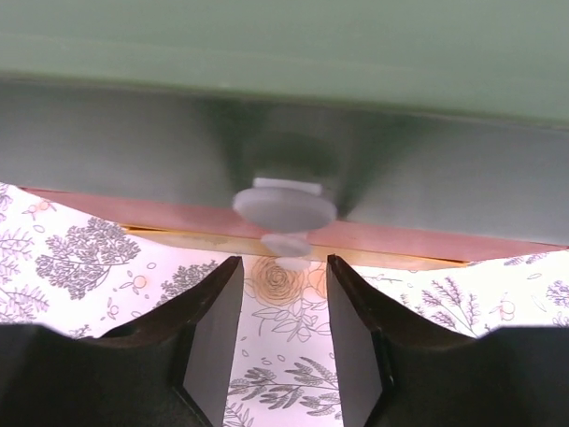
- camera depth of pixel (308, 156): 0.063 m
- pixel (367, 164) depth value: 0.064 m
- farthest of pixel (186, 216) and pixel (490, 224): Pixel (186, 216)
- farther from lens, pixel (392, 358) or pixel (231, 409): Pixel (231, 409)
